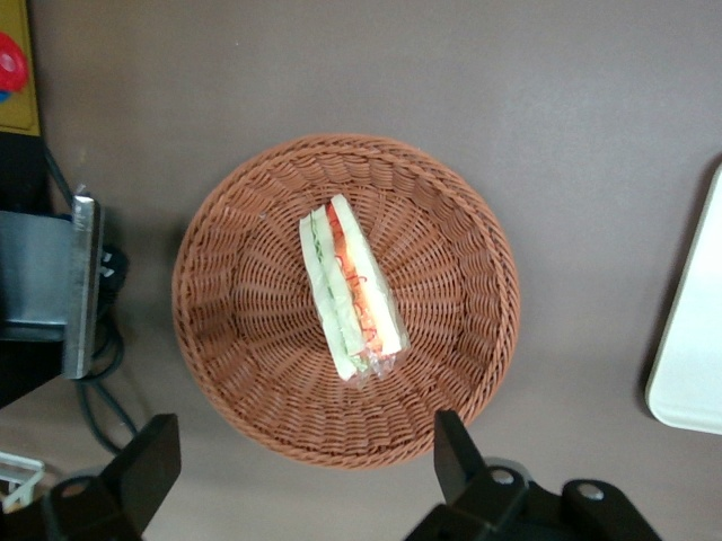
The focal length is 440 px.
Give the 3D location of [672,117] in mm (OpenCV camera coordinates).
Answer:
(265, -136, 373)

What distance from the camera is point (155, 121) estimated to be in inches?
15.70

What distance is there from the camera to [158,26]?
38.1 cm

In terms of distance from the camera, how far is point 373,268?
0.323m

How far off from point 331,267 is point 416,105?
168 mm

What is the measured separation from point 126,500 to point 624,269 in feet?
1.391

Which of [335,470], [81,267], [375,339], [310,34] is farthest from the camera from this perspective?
[335,470]

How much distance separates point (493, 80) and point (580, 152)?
99 mm

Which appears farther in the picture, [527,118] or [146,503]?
[527,118]

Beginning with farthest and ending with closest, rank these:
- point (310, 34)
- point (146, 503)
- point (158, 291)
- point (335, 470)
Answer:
point (335, 470) > point (158, 291) > point (310, 34) > point (146, 503)

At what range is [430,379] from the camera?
422 millimetres

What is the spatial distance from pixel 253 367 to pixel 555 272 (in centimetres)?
30.3

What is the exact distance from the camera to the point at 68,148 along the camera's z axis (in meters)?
0.408

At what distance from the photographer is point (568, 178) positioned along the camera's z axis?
15.29 inches

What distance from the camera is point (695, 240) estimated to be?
388 mm

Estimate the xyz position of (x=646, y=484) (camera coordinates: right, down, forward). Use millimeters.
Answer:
(291, 213, 447)

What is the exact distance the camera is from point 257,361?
1.412 feet

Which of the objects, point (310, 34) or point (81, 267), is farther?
point (310, 34)

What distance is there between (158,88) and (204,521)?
17.93 inches

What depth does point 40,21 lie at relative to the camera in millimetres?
386

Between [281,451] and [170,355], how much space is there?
153 millimetres

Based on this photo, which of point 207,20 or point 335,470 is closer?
point 207,20

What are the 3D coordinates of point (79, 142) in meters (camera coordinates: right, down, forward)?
(-0.266, -0.125, 0.406)
